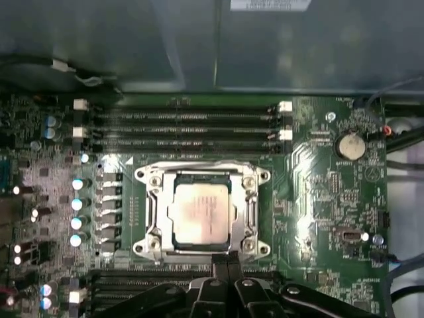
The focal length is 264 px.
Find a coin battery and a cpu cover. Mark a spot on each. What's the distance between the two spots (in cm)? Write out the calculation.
Coin battery: pixel (349, 145), depth ≈ 19.7 cm
Cpu cover: pixel (250, 198), depth ≈ 19.4 cm
Gap in the image plane ≈ 8.5 cm
Depth gap = 19.7 − 19.4 = 0.3 cm
Straight-line distance = √(gap in the image plane² + depth gap²) = √(8.5² + 0.3²) = 8.5 cm
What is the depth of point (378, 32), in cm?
12.0
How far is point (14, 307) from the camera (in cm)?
19.4
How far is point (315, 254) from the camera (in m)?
0.198
